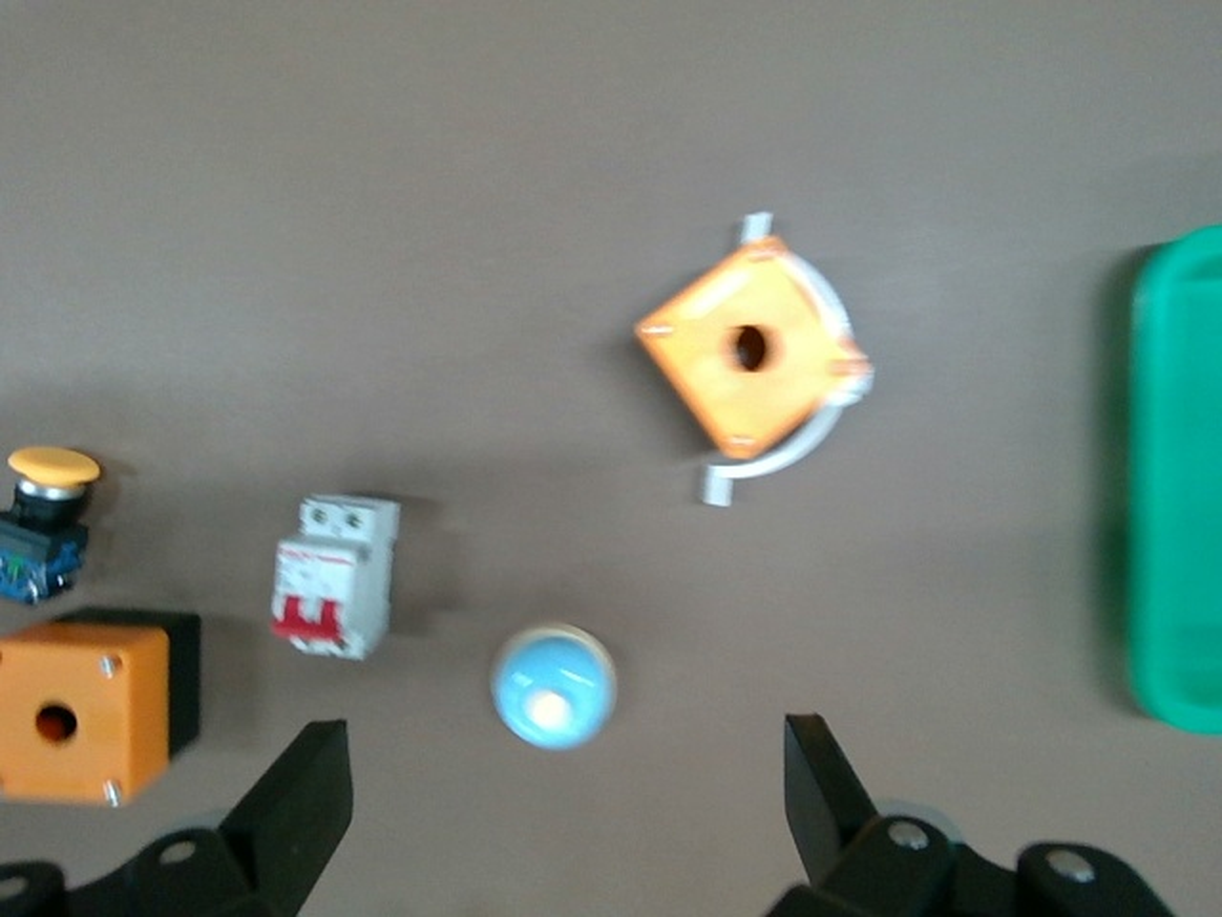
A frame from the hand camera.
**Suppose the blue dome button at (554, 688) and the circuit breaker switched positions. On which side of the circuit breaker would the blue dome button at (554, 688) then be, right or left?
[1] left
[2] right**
[1] left

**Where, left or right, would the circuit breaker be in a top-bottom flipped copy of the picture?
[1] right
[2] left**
[2] left

